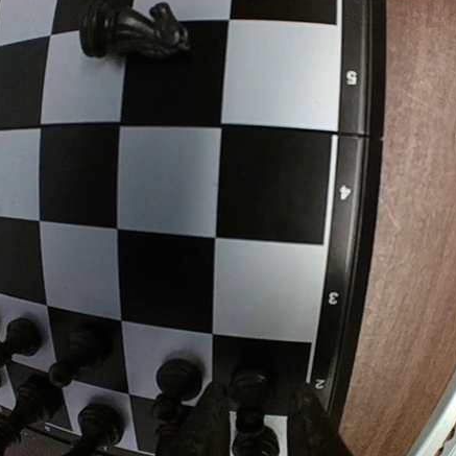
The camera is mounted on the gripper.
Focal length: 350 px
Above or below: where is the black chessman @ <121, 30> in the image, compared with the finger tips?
above
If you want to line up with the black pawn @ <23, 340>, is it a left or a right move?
left
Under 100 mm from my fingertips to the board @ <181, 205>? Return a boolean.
true
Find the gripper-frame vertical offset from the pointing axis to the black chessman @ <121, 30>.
up: 9.9 cm
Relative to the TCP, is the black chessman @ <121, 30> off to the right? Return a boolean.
false
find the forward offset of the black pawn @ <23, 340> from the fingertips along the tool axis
1.4 cm
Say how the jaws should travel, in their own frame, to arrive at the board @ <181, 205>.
left: 2.3 cm, up: 4.8 cm, forward: 3.0 cm
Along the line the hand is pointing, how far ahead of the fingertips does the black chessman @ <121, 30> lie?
3.5 cm
